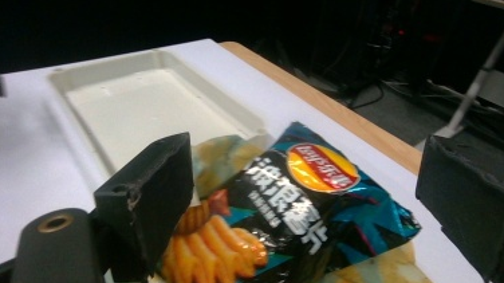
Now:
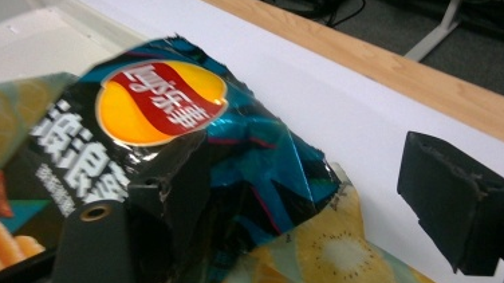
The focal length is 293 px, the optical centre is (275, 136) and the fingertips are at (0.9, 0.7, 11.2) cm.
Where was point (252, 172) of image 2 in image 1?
[361, 217]
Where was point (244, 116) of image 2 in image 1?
[368, 185]
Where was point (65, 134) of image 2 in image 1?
[270, 176]
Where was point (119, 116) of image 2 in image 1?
[303, 172]
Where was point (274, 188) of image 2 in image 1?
[374, 227]
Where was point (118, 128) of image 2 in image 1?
[303, 179]
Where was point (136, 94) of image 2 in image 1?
[308, 162]
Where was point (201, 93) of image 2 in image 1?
[343, 168]
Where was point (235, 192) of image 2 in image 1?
[347, 227]
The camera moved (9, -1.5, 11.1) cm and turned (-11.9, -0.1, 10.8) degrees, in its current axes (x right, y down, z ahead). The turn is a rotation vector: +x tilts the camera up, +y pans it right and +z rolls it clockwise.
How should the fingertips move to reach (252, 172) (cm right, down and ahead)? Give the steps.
Same point in image 1: (361, 217)
Lens distortion: small
Without the rotation = (361, 217) rotated by (11.9, 0.1, -10.8) degrees = (367, 138)
Parallax in x = 367 - 252 = 115 px
Pixels from centre = 367 - 275 = 92 px
Depth = (focal length * move right - pixels from centre * move ahead) / parallax = (293 * 9 - 92 * 11.1) / 115 = (2637 - 1021.2) / 115 = 1615.8 / 115 = 14.1 cm
Right of the camera = (x - centre x) * depth / focal length = (252 - 275) * 14.1 / 293 = -1.1 cm
Down from the camera = (y - centre y) * depth / focal length = (172 - 136) * 14.1 / 293 = 1.7 cm
Offset = (right, down, depth) - fingertips = (-1.1, 1.7, 14.1) - (0.9, 0.7, 11.2) = (-2.0, 1.0, 2.9) cm
Would the fingertips close on that exact spot? no
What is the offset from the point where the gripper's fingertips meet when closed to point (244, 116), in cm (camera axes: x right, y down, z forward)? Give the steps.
Same point in image 1: (368, 185)
Lens distortion: small
Without the rotation = (368, 185) rotated by (11.9, 0.1, -10.8) degrees = (370, 106)
Parallax in x = 370 - 244 = 126 px
Pixels from centre = 370 - 275 = 95 px
Depth = (focal length * move right - pixels from centre * move ahead) / parallax = (293 * 9 - 95 * 11.1) / 126 = (2637 - 1054.5) / 126 = 1582.5 / 126 = 12.6 cm
Right of the camera = (x - centre x) * depth / focal length = (244 - 275) * 12.6 / 293 = -1.3 cm
Down from the camera = (y - centre y) * depth / focal length = (116 - 136) * 12.6 / 293 = -0.9 cm
Offset = (right, down, depth) - fingertips = (-1.3, -0.9, 12.6) - (0.9, 0.7, 11.2) = (-2.2, -1.6, 1.4) cm
Would the fingertips close on that exact spot? no
